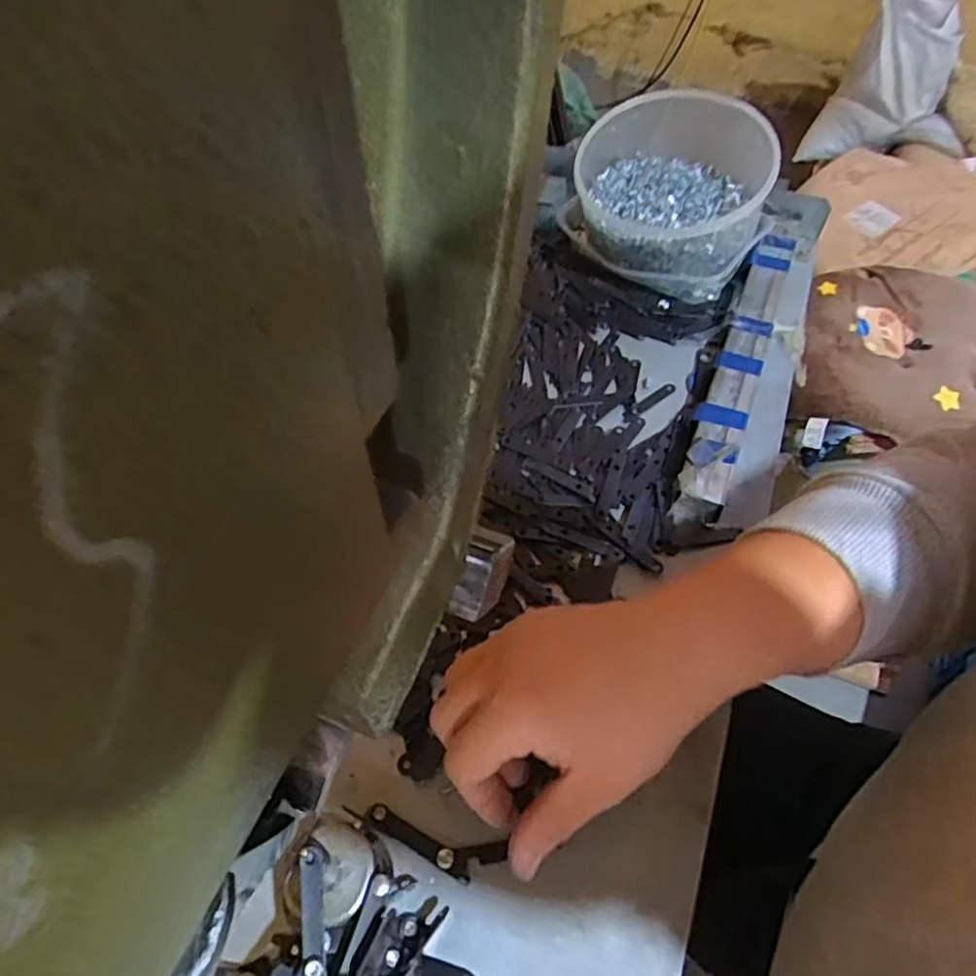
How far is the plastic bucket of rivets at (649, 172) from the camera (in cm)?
57.6
